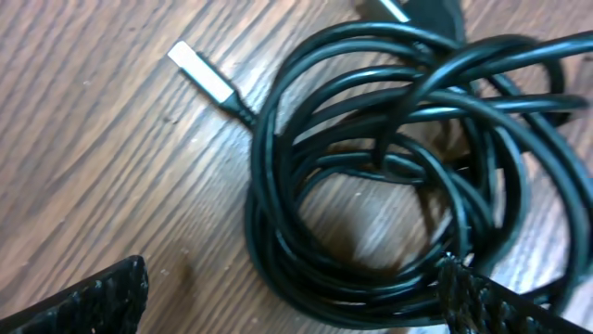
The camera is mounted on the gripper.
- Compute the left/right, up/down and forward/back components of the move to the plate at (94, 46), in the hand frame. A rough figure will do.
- Not found
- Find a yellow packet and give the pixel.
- Not in frame
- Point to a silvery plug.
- (200, 71)
